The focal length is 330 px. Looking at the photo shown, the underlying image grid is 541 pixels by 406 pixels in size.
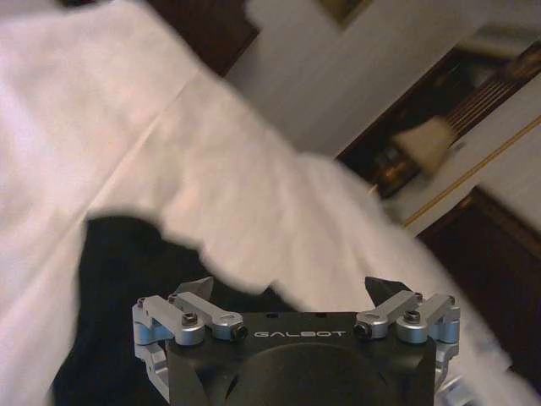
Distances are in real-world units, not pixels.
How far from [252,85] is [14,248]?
332.7 cm

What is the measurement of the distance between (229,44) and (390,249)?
2259 mm

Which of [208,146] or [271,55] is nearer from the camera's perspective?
[208,146]

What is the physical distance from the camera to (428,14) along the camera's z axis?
10.416 feet

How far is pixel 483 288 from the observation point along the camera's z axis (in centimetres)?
178.1

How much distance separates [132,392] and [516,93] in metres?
3.020

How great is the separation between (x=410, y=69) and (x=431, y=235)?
81.41 inches

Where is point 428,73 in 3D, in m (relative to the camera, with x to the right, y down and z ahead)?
(1.613, -1.371, 3.390)

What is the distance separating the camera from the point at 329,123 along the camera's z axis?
364.5cm

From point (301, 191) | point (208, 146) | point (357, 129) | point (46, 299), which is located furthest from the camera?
point (357, 129)

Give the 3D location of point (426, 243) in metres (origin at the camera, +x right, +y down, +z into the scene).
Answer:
(1.025, 0.239, 2.197)

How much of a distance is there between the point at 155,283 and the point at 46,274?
0.398 ft

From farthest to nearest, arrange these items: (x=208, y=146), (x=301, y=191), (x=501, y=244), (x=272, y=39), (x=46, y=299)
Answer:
(x=272, y=39)
(x=501, y=244)
(x=301, y=191)
(x=208, y=146)
(x=46, y=299)

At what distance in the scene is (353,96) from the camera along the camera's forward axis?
3.516m

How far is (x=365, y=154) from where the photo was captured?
357.3 cm

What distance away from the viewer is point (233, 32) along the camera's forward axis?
2.649 m

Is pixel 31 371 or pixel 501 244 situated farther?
pixel 501 244

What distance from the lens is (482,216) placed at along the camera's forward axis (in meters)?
2.023

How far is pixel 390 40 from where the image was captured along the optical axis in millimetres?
3261

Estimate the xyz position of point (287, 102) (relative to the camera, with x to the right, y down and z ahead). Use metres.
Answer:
(0.171, -1.092, 3.489)

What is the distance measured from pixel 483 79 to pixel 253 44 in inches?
83.80

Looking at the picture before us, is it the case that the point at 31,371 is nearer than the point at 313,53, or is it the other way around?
the point at 31,371

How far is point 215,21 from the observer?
8.520 ft
